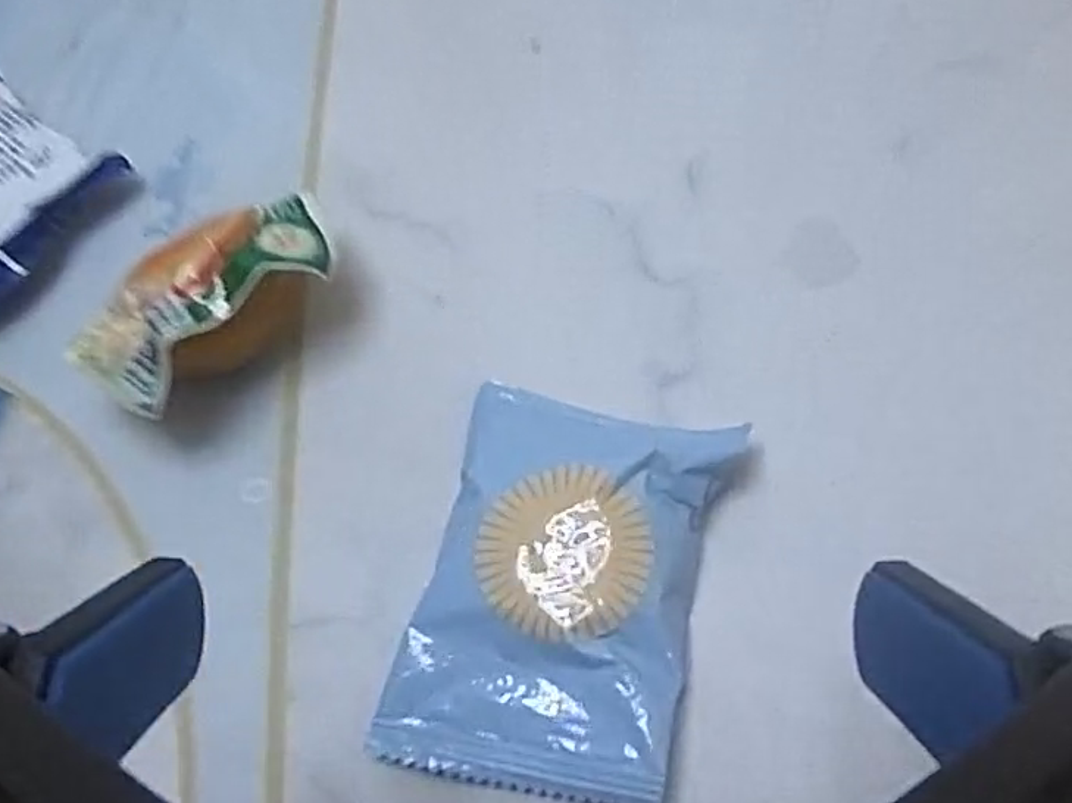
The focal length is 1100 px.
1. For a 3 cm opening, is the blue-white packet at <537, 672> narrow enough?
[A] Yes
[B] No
[B]
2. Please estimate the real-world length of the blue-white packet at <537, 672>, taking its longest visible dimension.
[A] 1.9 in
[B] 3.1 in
[B]
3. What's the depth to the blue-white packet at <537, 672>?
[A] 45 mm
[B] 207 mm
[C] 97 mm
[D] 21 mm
[B]
